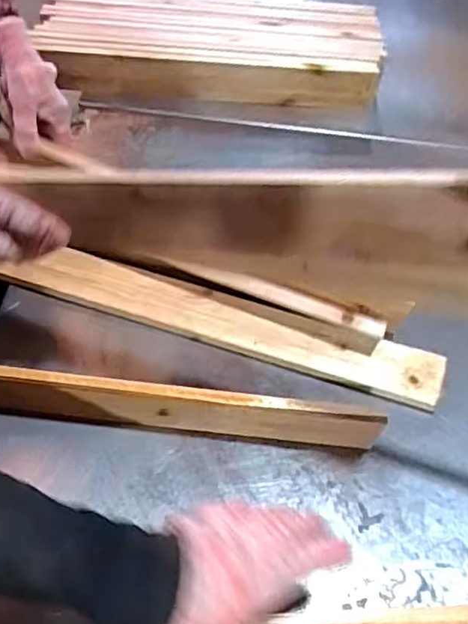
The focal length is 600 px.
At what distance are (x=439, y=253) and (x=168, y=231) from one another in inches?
7.33

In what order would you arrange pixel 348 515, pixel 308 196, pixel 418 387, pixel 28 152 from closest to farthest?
pixel 308 196 < pixel 348 515 < pixel 418 387 < pixel 28 152

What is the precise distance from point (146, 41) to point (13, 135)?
237mm

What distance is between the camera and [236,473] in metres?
0.545

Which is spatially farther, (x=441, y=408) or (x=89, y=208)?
(x=441, y=408)

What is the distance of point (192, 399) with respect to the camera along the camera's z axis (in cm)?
52.4

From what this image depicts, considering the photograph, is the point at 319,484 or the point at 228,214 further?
the point at 319,484

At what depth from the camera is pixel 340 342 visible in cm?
61.5

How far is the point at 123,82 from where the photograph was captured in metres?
0.853

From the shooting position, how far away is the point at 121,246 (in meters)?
0.473

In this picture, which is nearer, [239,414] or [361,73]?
[239,414]

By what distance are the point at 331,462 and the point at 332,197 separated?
27.6cm

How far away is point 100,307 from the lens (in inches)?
25.33

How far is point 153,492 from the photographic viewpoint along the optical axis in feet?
1.726

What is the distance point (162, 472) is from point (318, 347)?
0.667 feet

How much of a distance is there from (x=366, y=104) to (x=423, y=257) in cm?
54.5

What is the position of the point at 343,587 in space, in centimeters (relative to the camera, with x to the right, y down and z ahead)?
(9.1, 22.9, 48.7)

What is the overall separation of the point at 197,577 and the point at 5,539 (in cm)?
12.2

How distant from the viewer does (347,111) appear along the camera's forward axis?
34.86 inches

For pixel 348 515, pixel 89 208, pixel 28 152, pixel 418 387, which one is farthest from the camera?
pixel 28 152

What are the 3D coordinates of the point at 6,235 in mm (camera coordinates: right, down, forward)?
(-180, -60, 473)

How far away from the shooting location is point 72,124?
2.687 ft

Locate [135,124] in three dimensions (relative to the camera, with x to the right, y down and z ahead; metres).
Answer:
(-0.137, -0.258, 0.850)
